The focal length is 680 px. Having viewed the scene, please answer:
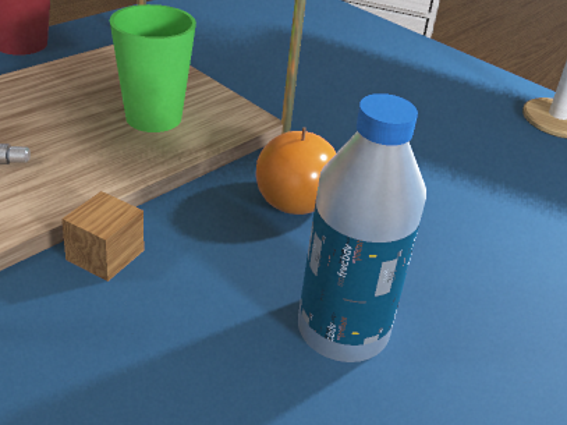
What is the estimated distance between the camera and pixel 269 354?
1.371 ft

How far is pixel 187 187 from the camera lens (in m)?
0.54

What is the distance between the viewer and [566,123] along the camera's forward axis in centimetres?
65.7

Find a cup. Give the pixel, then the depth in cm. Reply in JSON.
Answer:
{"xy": [152, 63], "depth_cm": 51.6}

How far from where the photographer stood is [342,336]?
1.328 ft

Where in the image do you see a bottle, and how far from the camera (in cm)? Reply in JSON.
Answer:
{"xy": [362, 234], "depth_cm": 35.6}

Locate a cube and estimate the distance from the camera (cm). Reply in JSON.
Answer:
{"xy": [103, 234], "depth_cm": 43.4}

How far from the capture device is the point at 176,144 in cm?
55.4

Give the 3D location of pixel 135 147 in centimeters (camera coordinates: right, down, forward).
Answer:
(-11.7, -5.3, 54.6)

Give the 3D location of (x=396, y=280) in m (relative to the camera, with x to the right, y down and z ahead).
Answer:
(0.064, 0.038, 0.385)

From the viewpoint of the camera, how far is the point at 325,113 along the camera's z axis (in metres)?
0.64

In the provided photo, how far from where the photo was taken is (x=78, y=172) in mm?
514

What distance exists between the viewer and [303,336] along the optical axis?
429 millimetres
